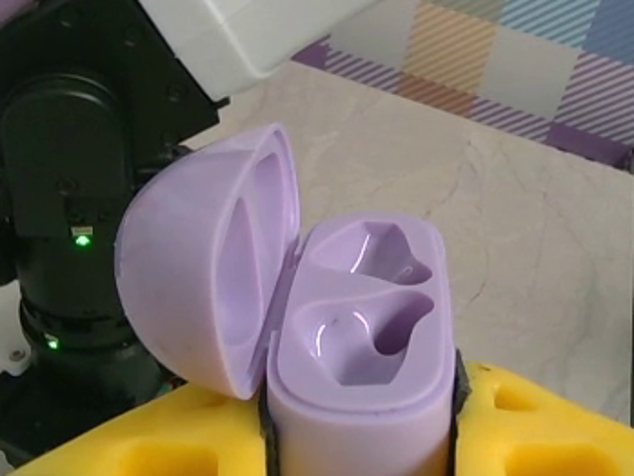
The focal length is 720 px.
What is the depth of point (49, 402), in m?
0.29
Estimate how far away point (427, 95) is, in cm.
81.0
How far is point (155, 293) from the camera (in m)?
0.07
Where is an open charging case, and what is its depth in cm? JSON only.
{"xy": [355, 393], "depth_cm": 6.9}
